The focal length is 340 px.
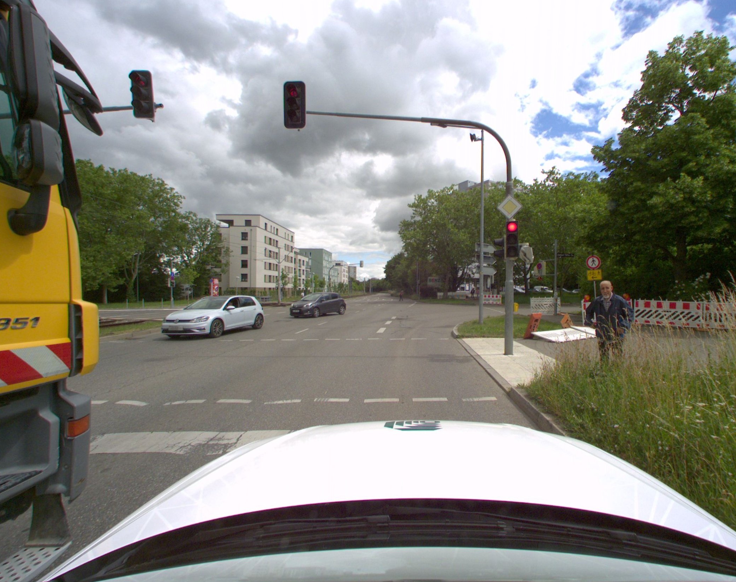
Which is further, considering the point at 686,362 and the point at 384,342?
the point at 384,342

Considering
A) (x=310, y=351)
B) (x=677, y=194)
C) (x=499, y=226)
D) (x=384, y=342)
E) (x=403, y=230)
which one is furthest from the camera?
(x=403, y=230)

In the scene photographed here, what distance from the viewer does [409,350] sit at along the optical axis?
886 centimetres

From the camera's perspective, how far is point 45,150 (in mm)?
1571

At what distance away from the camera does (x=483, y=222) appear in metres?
13.6

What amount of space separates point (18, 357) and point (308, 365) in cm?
591

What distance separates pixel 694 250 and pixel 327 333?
19.3 metres

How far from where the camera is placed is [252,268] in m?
74.8

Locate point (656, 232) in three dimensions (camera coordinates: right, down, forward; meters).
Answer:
(11.59, -2.30, 12.45)

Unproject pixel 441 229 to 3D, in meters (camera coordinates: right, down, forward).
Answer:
(10.20, -8.27, 45.59)

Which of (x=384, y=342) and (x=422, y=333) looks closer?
(x=384, y=342)

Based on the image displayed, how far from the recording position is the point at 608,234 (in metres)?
14.2

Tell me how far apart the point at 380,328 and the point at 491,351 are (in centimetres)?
643

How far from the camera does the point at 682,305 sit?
38.0 feet

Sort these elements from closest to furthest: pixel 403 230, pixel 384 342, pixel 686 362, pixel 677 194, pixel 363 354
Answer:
pixel 686 362, pixel 363 354, pixel 384 342, pixel 677 194, pixel 403 230

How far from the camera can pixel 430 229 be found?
41.7 metres

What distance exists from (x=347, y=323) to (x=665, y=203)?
13394mm

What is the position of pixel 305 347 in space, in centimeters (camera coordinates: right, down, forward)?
(-167, 156, 980)

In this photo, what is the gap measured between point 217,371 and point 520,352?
6593mm

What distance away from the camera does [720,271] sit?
45.0 feet

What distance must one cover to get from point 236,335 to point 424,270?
48.2m

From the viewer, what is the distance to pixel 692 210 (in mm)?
10889
